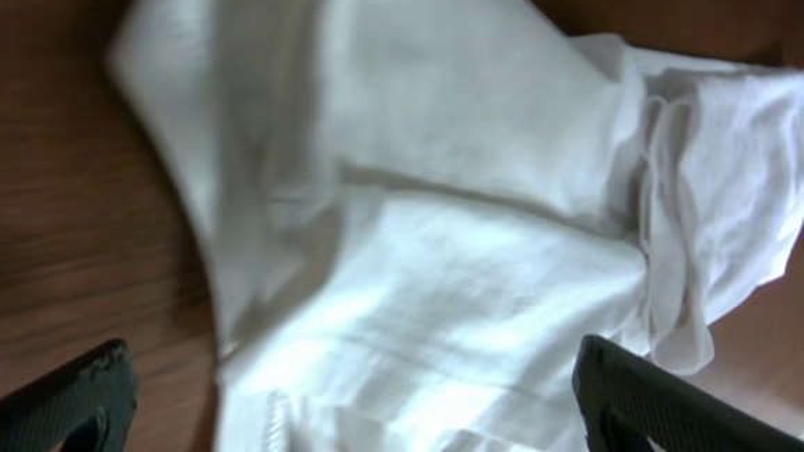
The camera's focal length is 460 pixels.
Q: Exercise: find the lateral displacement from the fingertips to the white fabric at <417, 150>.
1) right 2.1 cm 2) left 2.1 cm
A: 1
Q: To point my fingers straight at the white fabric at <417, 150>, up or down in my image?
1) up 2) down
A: 1
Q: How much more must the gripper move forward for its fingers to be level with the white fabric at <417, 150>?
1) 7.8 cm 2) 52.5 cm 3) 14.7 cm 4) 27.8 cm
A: 1
